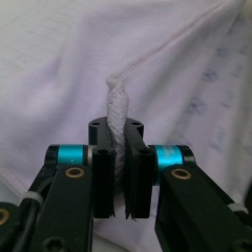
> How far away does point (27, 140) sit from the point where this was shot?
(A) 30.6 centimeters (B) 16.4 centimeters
B
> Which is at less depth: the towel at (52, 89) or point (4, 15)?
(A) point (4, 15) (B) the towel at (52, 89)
B
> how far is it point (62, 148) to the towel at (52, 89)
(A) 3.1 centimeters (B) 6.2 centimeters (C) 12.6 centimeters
C
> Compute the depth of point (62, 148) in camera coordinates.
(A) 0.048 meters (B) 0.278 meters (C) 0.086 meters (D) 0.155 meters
C
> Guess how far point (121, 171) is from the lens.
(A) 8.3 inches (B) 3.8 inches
B
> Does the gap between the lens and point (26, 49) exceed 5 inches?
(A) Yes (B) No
A
